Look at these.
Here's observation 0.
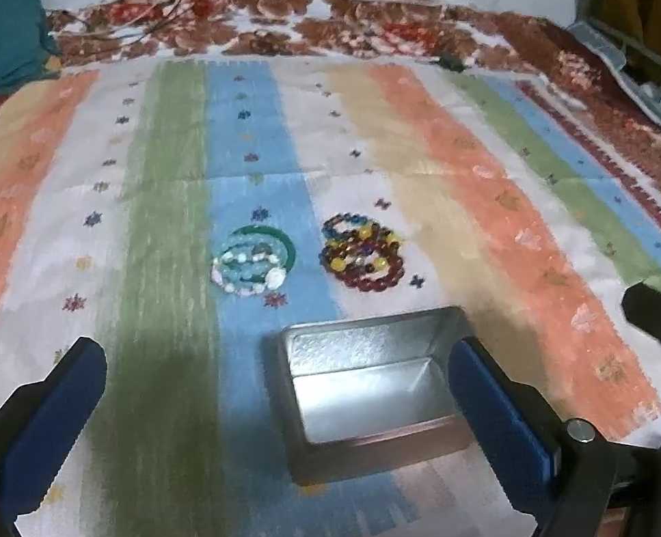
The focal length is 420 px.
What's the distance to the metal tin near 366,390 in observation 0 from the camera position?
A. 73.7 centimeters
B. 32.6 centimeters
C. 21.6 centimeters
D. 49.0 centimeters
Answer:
B. 32.6 centimeters
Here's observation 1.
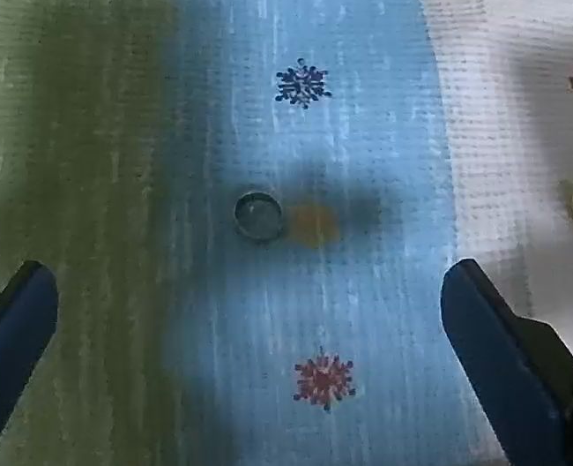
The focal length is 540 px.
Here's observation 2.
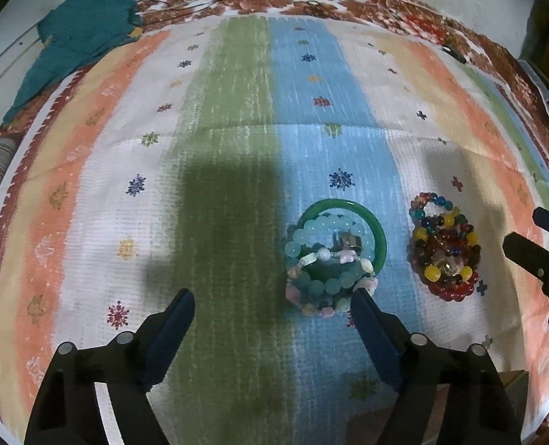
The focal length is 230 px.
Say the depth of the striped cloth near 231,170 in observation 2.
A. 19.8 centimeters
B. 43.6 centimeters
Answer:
A. 19.8 centimeters
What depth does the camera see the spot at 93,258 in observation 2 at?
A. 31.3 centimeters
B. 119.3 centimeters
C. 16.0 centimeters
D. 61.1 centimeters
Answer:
C. 16.0 centimeters
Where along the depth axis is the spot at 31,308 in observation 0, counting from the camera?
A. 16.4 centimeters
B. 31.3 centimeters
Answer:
B. 31.3 centimeters
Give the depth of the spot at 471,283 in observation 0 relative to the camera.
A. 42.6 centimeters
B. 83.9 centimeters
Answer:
A. 42.6 centimeters
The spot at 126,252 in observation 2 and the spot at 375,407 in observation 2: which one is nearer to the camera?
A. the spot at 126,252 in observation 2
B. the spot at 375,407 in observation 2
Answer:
B. the spot at 375,407 in observation 2
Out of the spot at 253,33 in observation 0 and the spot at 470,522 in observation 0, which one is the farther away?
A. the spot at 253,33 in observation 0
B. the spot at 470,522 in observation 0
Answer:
A. the spot at 253,33 in observation 0
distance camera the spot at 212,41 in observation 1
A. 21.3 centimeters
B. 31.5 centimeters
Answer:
A. 21.3 centimeters
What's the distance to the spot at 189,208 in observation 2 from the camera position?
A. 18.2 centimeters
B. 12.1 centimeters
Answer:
A. 18.2 centimeters
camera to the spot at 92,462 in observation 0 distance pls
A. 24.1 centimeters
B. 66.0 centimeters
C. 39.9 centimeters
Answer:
A. 24.1 centimeters
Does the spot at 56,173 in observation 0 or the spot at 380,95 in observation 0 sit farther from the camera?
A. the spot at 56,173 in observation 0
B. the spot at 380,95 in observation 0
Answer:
B. the spot at 380,95 in observation 0
